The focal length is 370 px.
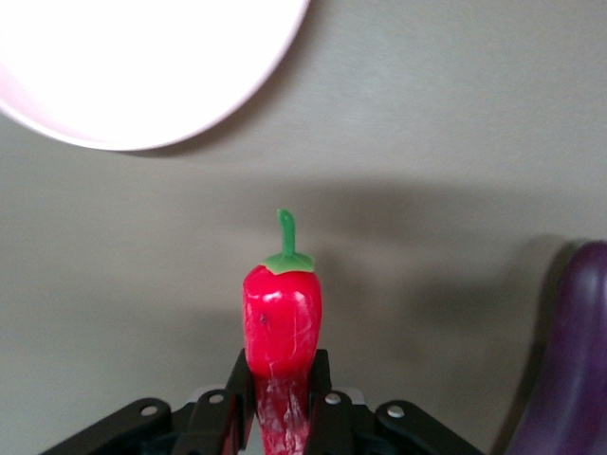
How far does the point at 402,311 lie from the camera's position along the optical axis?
0.673 feet

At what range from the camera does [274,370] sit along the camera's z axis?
0.123 meters

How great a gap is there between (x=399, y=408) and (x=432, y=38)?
16.0 cm

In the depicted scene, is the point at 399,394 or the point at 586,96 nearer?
the point at 586,96

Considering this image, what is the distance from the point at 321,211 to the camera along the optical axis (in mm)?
198

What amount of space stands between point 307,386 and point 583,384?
0.455 ft

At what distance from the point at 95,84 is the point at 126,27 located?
0.033 m

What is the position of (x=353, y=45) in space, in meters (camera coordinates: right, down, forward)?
(0.023, -0.090, 0.176)

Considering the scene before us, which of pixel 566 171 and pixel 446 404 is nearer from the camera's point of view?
pixel 566 171

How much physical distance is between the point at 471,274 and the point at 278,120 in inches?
5.14

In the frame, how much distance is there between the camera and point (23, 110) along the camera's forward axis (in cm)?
18.0

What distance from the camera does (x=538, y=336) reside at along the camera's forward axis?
20.1 cm

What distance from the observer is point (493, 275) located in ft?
0.640

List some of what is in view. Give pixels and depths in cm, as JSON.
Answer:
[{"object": "red chili pepper", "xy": [282, 327], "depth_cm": 12.1}, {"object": "pink plate", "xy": [143, 66], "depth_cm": 18.5}]

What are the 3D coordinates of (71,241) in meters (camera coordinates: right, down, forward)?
(-0.141, 0.006, 0.219)

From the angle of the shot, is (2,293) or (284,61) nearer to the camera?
(284,61)

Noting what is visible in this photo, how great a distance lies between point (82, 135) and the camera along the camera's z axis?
7.00 inches

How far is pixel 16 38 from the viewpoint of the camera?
18.6cm
